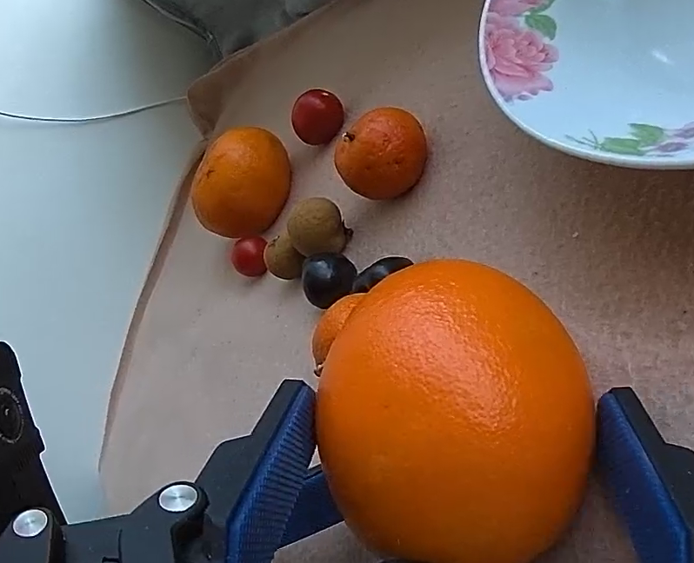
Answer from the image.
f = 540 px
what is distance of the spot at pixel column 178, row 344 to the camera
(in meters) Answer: It's about 0.382m away.
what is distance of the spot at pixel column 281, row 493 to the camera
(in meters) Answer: It's about 0.096m away.
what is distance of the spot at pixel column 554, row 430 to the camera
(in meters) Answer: It's about 0.092m away.
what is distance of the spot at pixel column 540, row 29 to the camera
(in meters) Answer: It's about 0.161m away.
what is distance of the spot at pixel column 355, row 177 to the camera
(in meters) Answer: It's about 0.218m away.
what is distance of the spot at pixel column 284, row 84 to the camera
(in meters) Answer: It's about 0.421m away.
